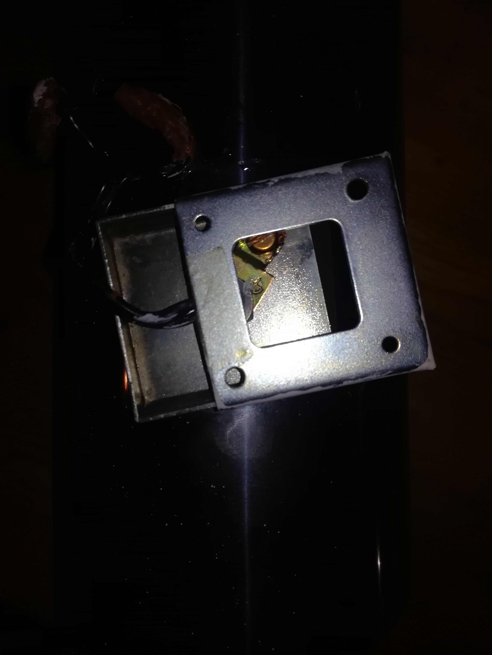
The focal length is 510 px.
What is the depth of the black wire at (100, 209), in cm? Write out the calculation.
Edges: (144, 168), (146, 327)
Real size: about 3.3 cm
Apparent size = sqrt((146 - 144)^2 + (327 - 168)^2) = 159 px
Depth = focal length * real size / apparent size = 510 * 3.3 / 159 = 10.6 cm
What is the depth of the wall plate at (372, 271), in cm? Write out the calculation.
Edges: (194, 304), (411, 258)
Real size: about 4.4 cm
Apparent size = sqrt((411 - 194)^2 + (304 - 258)^2) = 222 px
Depth = focal length * real size / apparent size = 510 * 4.4 / 222 = 10.1 cm
